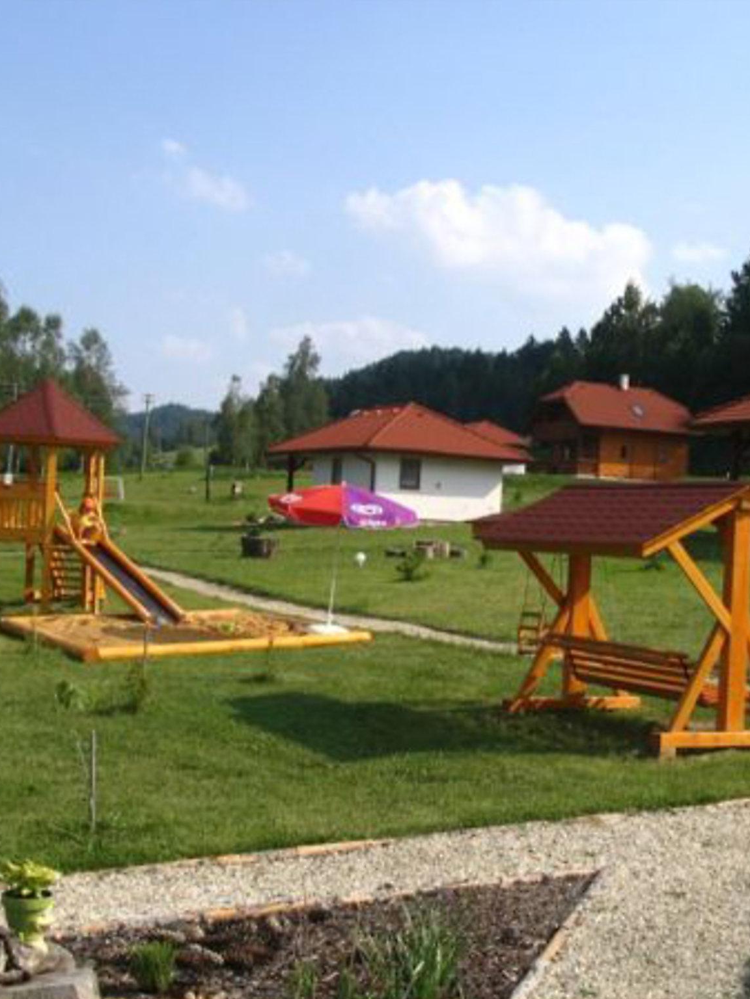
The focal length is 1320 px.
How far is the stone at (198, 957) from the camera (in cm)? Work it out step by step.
Opposite edges: (177, 956), (223, 958)
True span ≈ 18.9 cm
Span in the image = √((223 - 177)² + (958 - 956)²) = 46 px
Depth = focal length × true span / span in the image = 1320 × 18.9 / 46 = 542.3 cm
